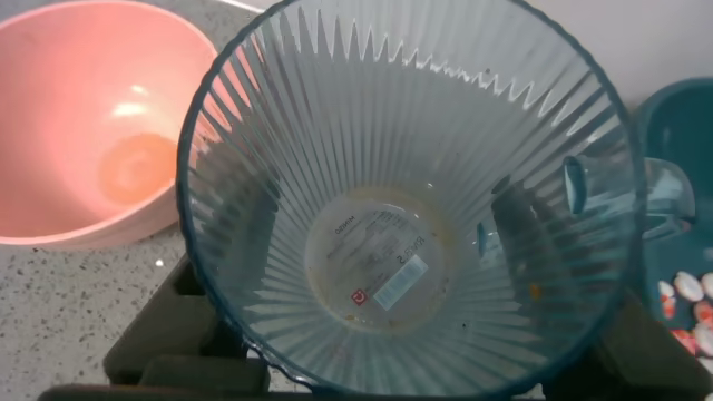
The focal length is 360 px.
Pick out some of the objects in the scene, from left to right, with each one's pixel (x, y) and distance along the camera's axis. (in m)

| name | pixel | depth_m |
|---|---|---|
| pink plastic bowl | [95, 96] | 0.229 |
| red and white candy | [666, 291] | 0.224 |
| teal plastic tray | [675, 125] | 0.207 |
| red and white candy | [686, 284] | 0.226 |
| red and white candy | [687, 340] | 0.212 |
| red and white candy | [706, 281] | 0.229 |

